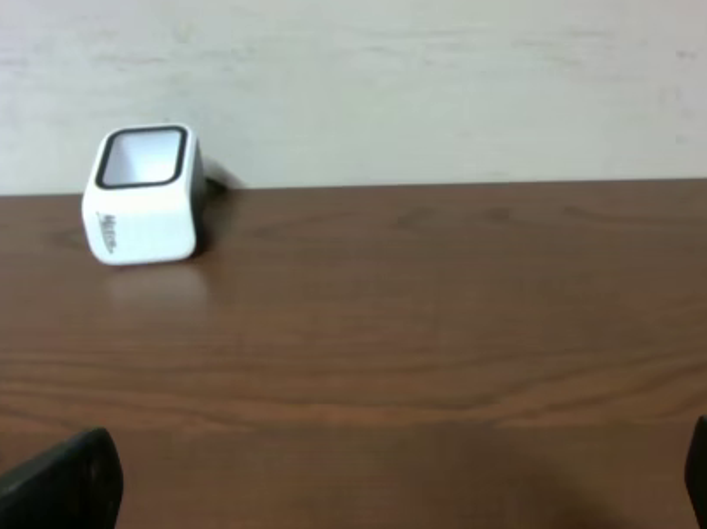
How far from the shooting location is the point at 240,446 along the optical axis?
30.6 centimetres

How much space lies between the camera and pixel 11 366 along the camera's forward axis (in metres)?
0.382

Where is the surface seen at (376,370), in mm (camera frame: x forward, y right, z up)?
(350, 15, -66)

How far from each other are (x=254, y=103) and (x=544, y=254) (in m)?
0.311

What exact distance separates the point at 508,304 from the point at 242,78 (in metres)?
0.334

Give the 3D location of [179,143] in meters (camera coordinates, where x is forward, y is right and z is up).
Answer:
(0.504, -0.150, 0.106)

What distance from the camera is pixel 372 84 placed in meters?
0.539

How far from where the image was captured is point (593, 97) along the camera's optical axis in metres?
0.527

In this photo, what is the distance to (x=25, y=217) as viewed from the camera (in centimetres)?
58.2

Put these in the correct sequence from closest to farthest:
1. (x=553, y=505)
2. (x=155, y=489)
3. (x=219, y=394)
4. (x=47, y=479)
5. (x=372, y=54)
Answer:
(x=47, y=479) → (x=553, y=505) → (x=155, y=489) → (x=219, y=394) → (x=372, y=54)

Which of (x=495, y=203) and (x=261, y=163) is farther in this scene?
(x=261, y=163)

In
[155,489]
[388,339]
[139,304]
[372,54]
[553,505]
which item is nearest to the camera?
[553,505]

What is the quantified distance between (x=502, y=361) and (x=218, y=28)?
0.395 meters

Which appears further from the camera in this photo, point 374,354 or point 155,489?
point 374,354

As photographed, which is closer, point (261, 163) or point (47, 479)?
point (47, 479)

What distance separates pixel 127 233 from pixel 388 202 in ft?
0.776

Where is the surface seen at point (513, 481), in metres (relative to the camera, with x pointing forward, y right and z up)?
(0.270, 0.079, -0.107)

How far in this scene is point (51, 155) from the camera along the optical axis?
603mm

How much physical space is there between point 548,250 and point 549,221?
0.182ft

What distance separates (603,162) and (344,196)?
26.6cm

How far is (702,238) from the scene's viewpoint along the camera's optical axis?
1.489ft

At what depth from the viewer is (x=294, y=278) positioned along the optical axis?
449mm

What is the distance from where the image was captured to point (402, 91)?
54.0 cm
